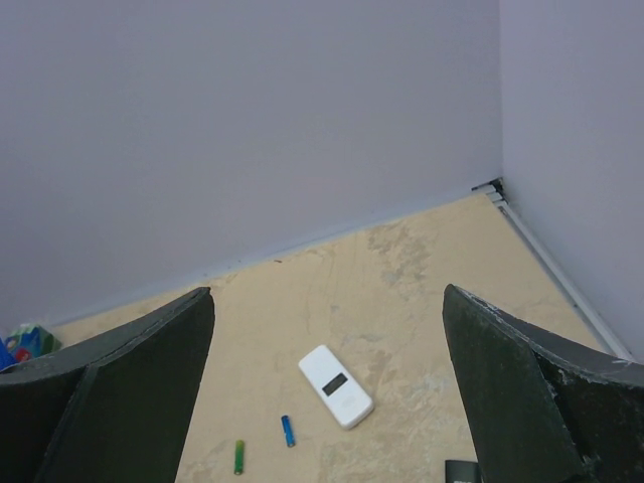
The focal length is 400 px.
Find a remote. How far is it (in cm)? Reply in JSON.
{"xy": [347, 401], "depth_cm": 53.9}
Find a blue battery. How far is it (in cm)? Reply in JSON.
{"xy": [285, 418], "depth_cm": 56.1}
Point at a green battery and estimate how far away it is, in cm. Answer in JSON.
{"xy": [239, 445], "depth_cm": 55.4}
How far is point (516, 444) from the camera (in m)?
0.09
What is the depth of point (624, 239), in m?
0.47
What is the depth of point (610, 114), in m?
0.44
